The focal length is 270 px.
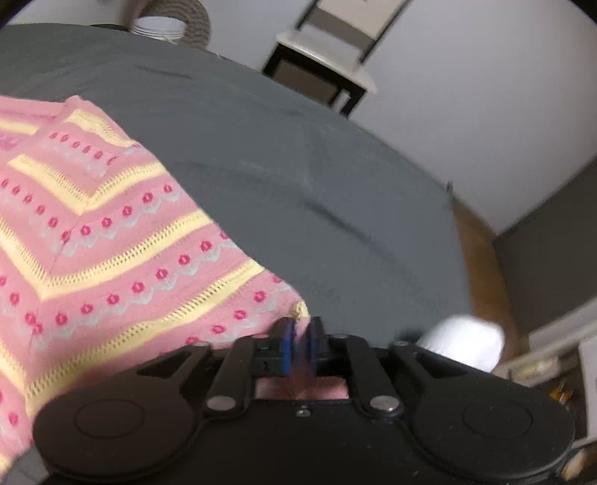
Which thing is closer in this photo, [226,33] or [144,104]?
[144,104]

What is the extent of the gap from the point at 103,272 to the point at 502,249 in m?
2.384

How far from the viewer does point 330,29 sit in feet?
3.351

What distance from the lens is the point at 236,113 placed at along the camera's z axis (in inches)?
10.20

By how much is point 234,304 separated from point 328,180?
18.2 centimetres

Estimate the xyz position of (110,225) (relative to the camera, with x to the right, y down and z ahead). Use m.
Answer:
(-0.105, -0.017, 0.123)

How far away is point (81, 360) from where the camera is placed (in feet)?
0.292

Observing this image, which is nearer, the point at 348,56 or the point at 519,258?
the point at 348,56

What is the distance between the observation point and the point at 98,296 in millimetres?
106

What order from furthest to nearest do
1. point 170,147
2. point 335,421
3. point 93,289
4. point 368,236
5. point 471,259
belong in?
point 471,259, point 368,236, point 170,147, point 93,289, point 335,421

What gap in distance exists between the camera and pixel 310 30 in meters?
1.043

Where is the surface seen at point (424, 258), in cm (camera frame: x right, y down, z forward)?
(14.1, 0.2, 30.5)

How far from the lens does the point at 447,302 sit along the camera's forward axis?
0.292 metres

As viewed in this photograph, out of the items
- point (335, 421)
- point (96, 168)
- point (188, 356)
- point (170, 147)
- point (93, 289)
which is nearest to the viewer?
point (335, 421)

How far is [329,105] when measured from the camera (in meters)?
1.357

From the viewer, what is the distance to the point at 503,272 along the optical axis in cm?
172.4

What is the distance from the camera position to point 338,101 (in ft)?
4.489

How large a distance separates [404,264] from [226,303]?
201 millimetres

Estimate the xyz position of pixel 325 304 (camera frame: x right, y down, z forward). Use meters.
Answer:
(0.015, 0.035, 0.202)

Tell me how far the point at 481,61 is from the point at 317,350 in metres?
1.693

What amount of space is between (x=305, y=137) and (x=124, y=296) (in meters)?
0.256

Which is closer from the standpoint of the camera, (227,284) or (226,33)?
(227,284)

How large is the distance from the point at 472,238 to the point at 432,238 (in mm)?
1628
